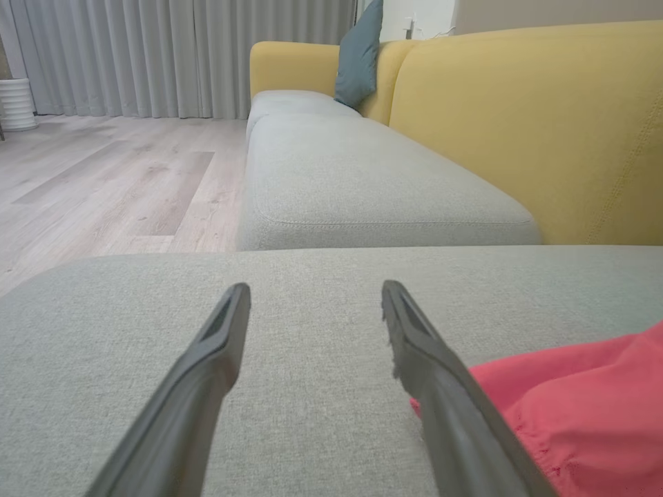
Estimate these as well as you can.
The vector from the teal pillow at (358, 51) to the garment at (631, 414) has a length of 187.3 cm.
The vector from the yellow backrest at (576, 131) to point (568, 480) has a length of 67.3 cm.
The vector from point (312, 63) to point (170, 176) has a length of 144.6 cm.
